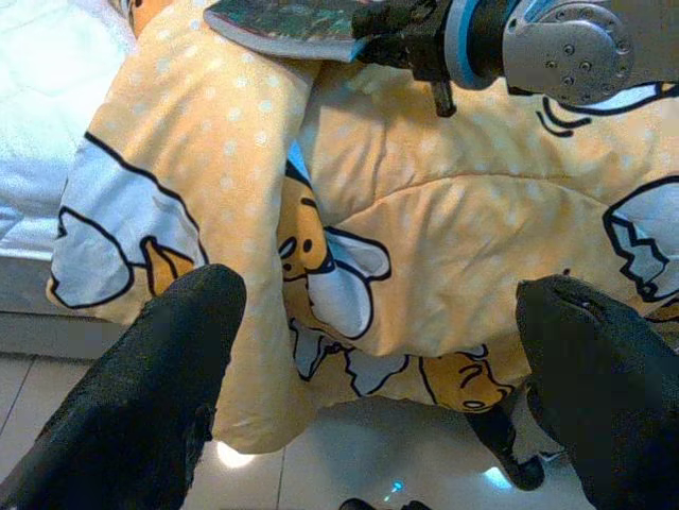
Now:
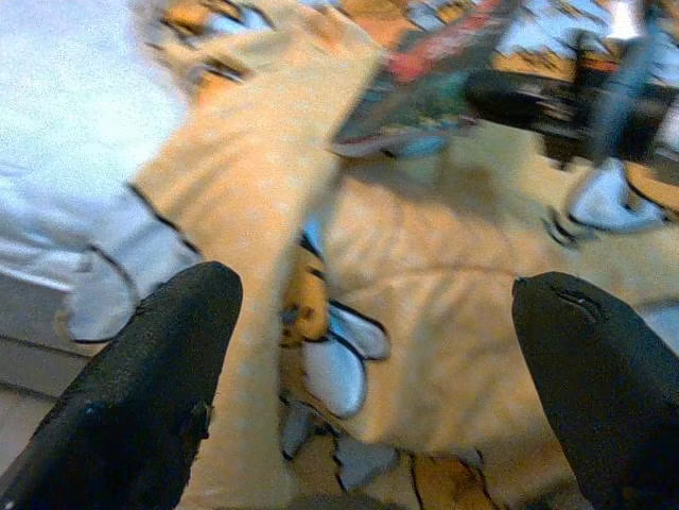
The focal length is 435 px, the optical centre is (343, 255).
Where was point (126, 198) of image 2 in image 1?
[86, 150]
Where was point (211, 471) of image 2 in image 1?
[237, 406]
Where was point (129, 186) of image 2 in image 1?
[86, 136]
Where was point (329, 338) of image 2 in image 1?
[330, 266]
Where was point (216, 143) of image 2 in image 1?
[171, 72]
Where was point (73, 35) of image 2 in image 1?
out of view
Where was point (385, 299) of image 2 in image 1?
[382, 218]
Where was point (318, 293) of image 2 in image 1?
[314, 223]
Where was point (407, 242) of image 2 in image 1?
[397, 157]
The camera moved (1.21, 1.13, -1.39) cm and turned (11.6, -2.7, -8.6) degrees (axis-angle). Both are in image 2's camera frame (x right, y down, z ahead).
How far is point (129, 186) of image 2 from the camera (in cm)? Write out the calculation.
Same point in image 1: (86, 136)
Lens distortion: small
Corrected for the turn = (86, 136) rotated by (-11.6, 2.7, 8.6) degrees = (135, 196)
Parallax in y = 196 − 186 = 10 px
Pixels from centre = 196 − 255 = -59 px
Depth = (focal length × move down − pixels from centre × move ahead) ÷ parallax = (435 × 1.13 − (-59) × (-1.39)) ÷ 10 = (491.55 − 82.01) ÷ 10 = 409.54 ÷ 10 = 41.0 cm
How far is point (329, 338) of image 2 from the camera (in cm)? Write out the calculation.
Same point in image 1: (330, 266)
Lens distortion: small
Corrected for the turn = (330, 266) rotated by (-11.6, 2.7, 8.6) degrees = (342, 355)
Parallax in y = 355 − 338 = 17 px
Pixels from centre = 355 − 255 = 100 px
Depth = (focal length × move down − pixels from centre × move ahead) ÷ parallax = (435 × 1.13 − 100 × (-1.39)) ÷ 17 = (491.55 − (-139)) ÷ 17 = 630.55 ÷ 17 = 37.1 cm
